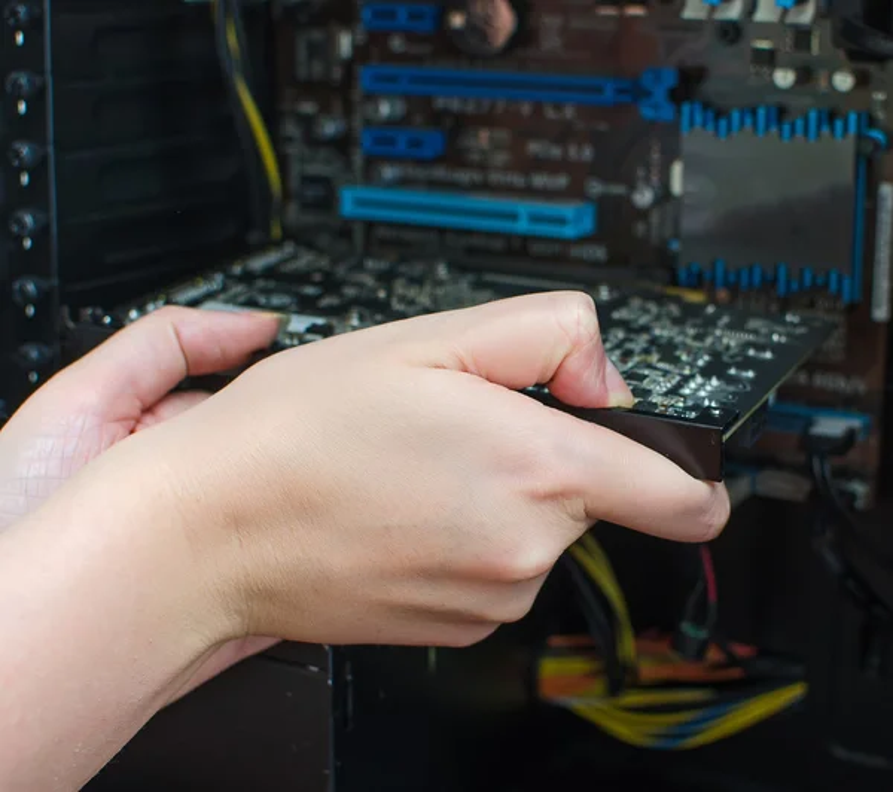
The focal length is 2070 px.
Query: Checking: how far is the red wire located at [709, 575] from the cable bundle located at [658, 670]? Answer in centimetres. Answer in a sentence.
Result: The red wire located at [709, 575] and the cable bundle located at [658, 670] are 7.1 centimetres apart.
Query: How far is the cable bundle located at [658, 670] from me, looking through this camera? Answer in centimetres. Answer in a sentence.
Result: From where the picture was taken, the cable bundle located at [658, 670] is about 69.7 centimetres away.
